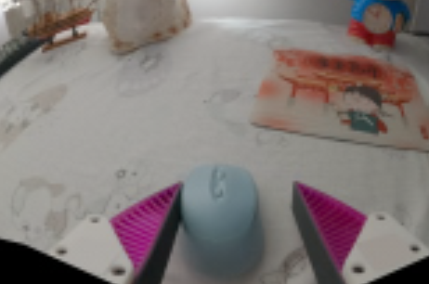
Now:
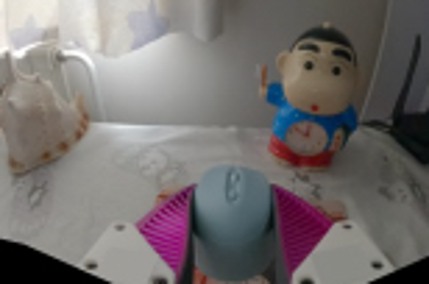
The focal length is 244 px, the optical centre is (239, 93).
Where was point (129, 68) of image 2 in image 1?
out of view
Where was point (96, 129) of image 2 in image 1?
[198, 22]
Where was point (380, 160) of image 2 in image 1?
[428, 54]
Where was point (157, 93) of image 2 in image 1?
[237, 11]
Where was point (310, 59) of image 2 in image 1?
out of view
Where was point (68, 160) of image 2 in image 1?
[178, 39]
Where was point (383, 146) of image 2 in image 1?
[428, 48]
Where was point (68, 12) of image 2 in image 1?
out of view
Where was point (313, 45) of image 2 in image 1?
out of view
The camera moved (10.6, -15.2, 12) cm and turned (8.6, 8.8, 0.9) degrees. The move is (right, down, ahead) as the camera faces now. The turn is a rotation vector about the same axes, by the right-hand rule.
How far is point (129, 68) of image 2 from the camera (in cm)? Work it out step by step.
Match in image 1: out of view, so can't triangulate
Estimated depth ≈ 64.1 cm
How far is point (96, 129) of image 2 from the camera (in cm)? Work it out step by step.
Match in image 1: (198, 22)
Lens distortion: too large to triangulate
Estimated depth ≈ 41.7 cm
